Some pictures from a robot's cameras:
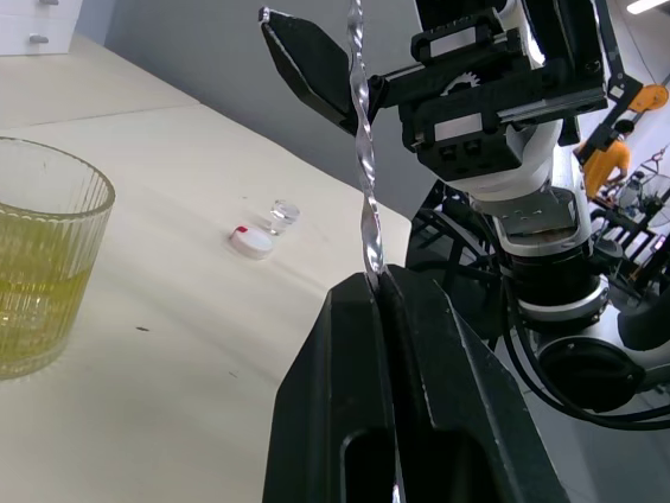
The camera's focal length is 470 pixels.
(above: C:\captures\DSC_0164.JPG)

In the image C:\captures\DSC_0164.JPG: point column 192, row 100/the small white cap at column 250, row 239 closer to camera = The small white cap at column 250, row 239
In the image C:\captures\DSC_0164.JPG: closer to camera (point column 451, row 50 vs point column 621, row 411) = Point column 451, row 50
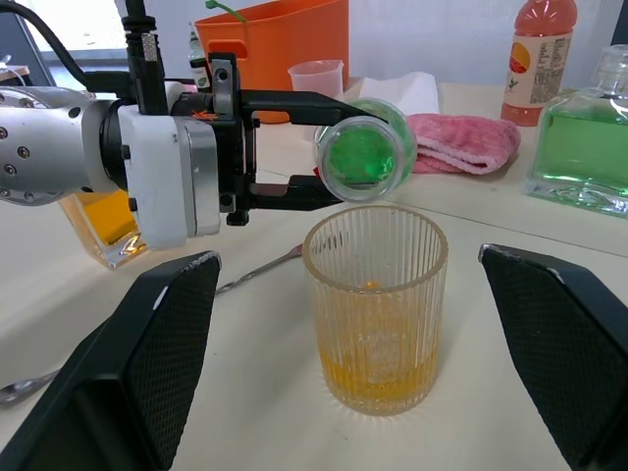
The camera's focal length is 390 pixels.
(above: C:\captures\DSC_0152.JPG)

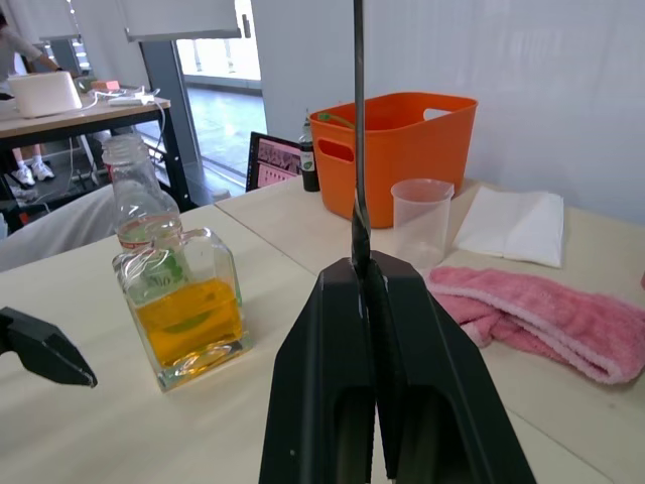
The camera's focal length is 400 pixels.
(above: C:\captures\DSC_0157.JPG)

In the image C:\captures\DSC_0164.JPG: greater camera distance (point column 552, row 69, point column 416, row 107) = Point column 416, row 107
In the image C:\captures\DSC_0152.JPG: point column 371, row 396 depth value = 199 mm
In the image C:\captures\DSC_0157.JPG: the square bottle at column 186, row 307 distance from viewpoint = 323 mm
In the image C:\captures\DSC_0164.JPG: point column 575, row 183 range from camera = 270 mm
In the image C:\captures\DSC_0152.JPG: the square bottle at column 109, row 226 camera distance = 329 mm
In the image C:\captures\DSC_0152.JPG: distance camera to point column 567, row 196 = 339 mm
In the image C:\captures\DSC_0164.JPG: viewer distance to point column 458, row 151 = 175 mm
